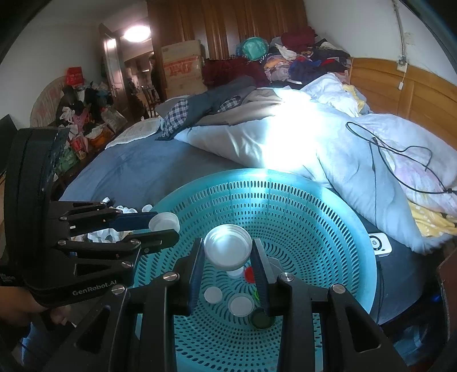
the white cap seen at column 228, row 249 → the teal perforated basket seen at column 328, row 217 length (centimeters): 23.6
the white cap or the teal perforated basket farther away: teal perforated basket
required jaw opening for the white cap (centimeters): 3.3
